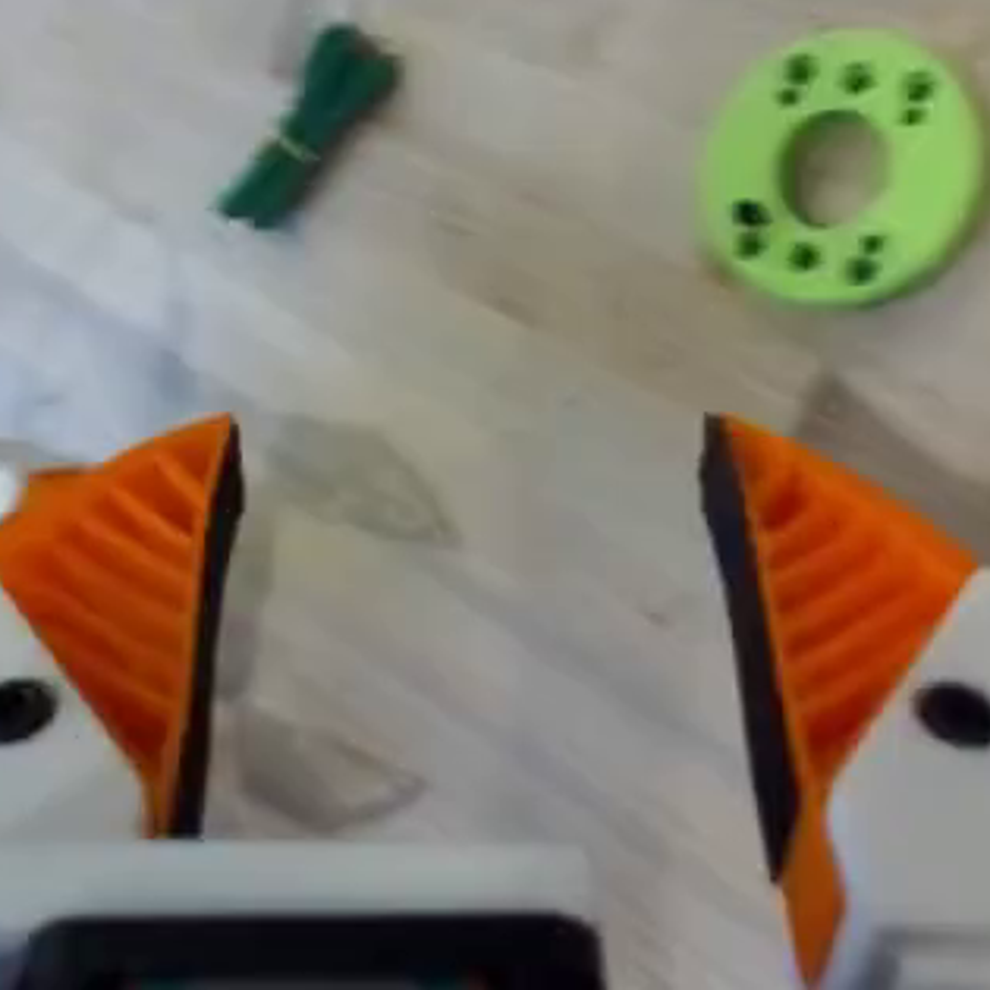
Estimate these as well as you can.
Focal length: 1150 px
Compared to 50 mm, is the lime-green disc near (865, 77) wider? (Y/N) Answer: Y.
